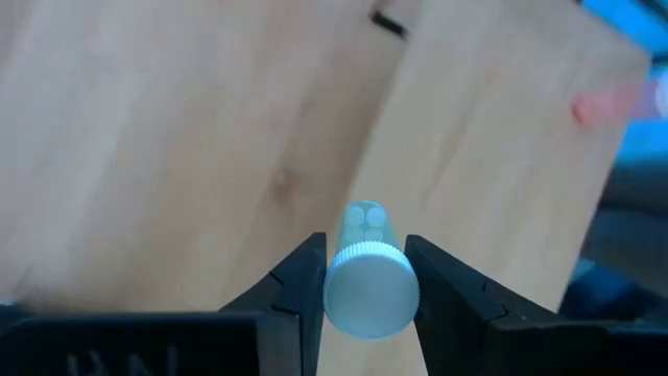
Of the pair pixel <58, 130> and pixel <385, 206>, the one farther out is pixel <58, 130>.
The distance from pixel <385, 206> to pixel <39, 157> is 29.8 centimeters.
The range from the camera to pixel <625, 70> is 26.1 centimeters.
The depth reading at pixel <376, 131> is 21.3 centimeters.
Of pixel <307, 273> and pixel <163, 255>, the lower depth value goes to pixel <307, 273>.
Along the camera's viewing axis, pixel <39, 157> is 28.7 centimeters out.
